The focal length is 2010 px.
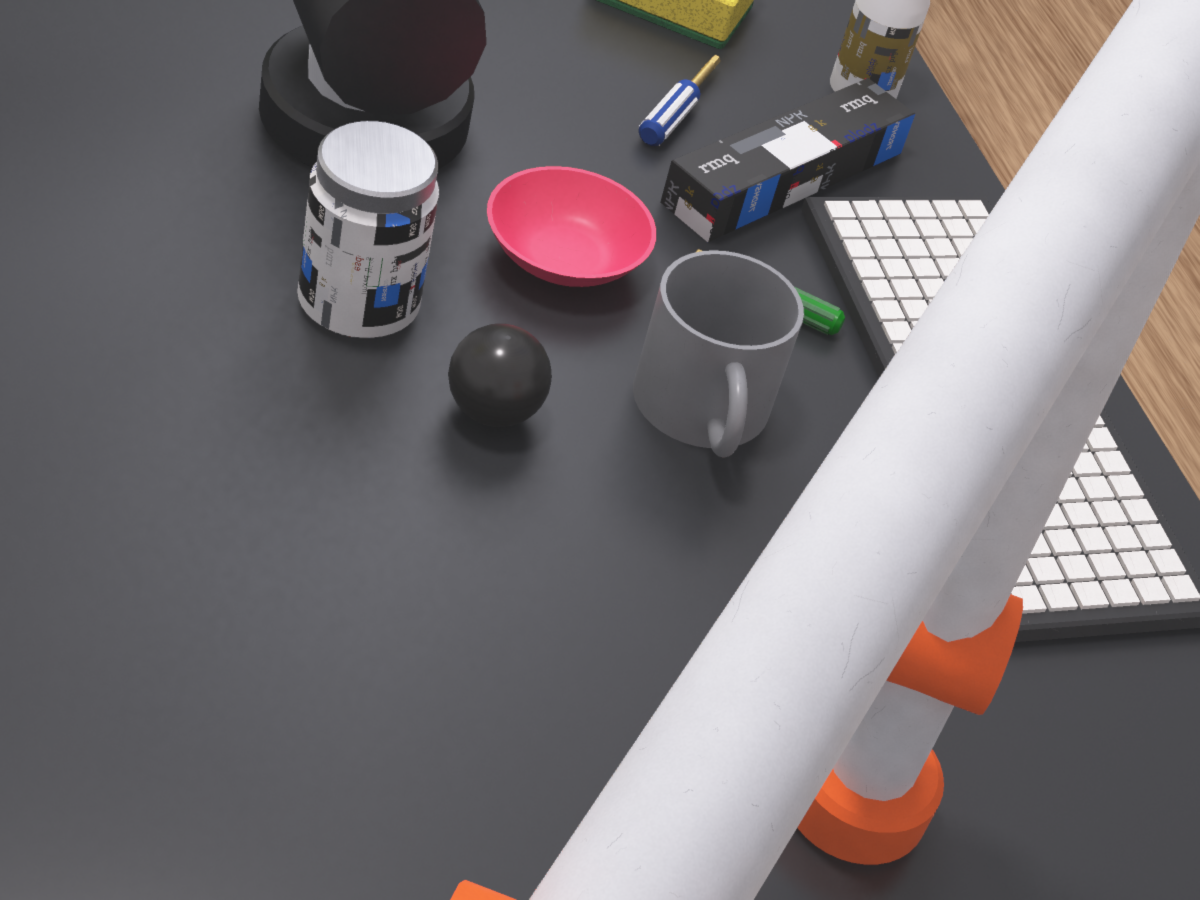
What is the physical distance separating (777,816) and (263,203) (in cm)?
82.7

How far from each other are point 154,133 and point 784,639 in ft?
2.84

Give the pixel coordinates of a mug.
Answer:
[709,372]

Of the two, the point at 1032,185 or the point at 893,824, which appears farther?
the point at 893,824

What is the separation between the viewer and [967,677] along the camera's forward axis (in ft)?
2.82

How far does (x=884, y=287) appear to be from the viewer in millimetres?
1237

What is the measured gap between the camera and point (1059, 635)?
107.7 cm

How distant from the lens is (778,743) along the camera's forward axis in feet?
1.49

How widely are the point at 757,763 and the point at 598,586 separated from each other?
596 millimetres

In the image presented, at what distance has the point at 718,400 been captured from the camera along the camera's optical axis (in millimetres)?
1107

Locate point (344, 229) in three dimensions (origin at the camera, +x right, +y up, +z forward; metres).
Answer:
(-0.138, 0.119, 1.081)

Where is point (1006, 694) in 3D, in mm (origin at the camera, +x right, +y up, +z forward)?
(212, -128, 1047)

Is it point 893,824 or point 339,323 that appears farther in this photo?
point 339,323

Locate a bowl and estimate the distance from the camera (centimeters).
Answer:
(570, 225), 124.2 centimeters

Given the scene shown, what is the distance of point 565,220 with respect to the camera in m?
1.24

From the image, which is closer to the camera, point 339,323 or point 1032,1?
point 339,323

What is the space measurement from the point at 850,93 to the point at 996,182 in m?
0.12

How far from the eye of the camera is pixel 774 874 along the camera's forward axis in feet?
3.09

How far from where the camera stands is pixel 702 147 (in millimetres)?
1272
